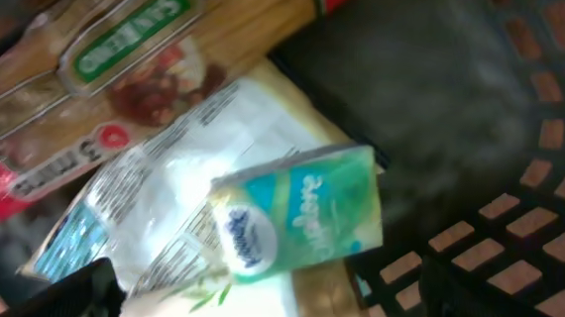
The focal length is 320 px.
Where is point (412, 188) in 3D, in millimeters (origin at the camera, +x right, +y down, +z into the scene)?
(88, 21, 221)

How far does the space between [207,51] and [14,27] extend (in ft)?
0.29

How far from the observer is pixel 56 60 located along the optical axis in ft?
0.49

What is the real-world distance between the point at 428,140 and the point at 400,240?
70mm

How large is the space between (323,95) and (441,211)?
4.42 inches

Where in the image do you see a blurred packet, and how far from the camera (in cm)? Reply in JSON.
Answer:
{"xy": [101, 61], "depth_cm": 15.4}

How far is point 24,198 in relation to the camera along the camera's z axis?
6.70 inches

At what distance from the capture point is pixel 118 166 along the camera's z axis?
0.18 m

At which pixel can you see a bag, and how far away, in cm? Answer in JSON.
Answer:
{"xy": [171, 169], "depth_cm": 17.8}

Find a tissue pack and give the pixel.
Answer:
[298, 214]

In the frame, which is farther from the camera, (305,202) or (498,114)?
(498,114)

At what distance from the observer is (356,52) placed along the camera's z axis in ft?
0.68

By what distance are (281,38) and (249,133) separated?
0.06m

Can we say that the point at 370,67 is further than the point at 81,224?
Yes

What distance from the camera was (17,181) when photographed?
6.45 inches

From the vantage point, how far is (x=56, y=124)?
158 mm

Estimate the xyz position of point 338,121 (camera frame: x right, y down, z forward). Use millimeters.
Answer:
(36, -24, 212)

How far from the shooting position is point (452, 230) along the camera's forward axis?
0.21 m

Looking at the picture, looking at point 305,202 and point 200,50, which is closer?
point 305,202

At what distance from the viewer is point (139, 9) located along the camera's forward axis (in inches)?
5.90
